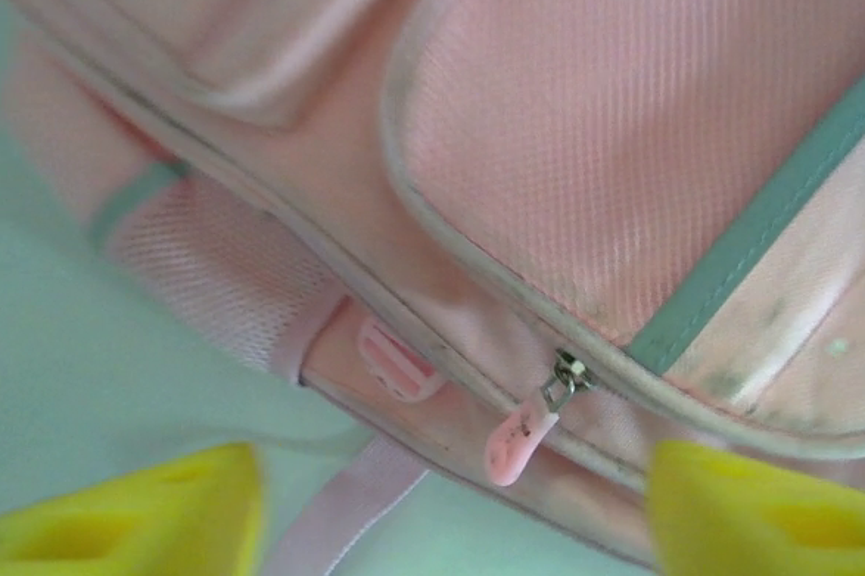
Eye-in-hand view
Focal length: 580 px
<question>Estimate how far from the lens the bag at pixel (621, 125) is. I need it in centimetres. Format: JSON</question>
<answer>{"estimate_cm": 13.0}</answer>
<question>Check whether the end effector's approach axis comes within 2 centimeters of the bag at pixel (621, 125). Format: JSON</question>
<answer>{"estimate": false}</answer>
